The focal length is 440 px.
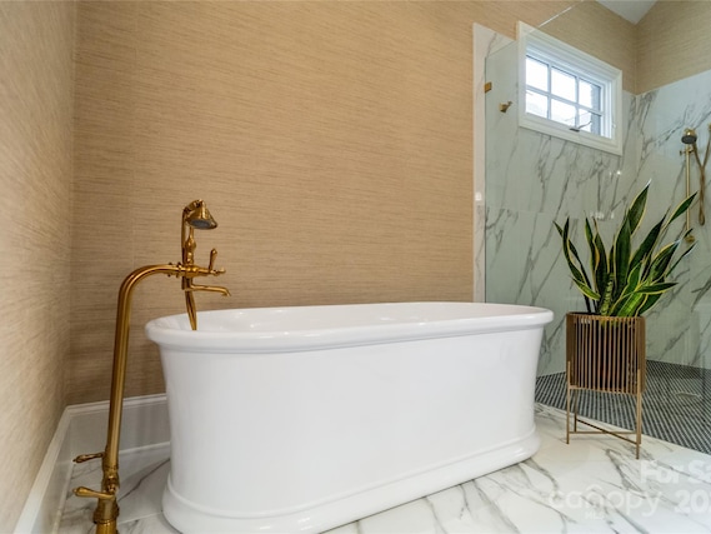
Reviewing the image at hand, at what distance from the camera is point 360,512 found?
1154mm

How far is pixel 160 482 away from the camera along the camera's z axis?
1406 millimetres

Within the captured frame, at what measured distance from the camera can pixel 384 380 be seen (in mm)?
1184

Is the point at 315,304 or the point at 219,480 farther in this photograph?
the point at 315,304

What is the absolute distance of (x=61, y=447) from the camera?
1.31m

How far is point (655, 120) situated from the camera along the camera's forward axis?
6.43ft

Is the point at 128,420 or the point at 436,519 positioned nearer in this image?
the point at 436,519

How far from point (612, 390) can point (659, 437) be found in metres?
0.37

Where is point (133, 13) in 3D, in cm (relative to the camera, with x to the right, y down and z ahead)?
(-80, -91, 161)

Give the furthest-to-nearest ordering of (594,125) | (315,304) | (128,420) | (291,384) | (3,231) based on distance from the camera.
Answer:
(594,125) > (315,304) > (128,420) > (291,384) > (3,231)

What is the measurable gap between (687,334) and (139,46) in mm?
2416

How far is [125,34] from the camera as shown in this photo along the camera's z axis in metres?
1.60

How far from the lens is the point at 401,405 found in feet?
4.01

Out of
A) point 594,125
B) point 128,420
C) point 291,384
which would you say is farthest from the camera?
point 594,125

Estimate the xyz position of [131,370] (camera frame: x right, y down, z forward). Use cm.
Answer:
(-81, 38, 163)

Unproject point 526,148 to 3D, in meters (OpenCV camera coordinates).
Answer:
(0.98, -0.67, 2.47)

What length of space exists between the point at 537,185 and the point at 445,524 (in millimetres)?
1917

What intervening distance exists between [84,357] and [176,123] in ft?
2.94

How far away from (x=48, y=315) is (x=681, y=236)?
2225 millimetres

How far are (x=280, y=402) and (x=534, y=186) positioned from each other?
2.00 meters

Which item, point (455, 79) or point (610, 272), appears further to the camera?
point (455, 79)

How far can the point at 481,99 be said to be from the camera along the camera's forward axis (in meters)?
2.49

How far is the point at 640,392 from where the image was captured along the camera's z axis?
1501 mm
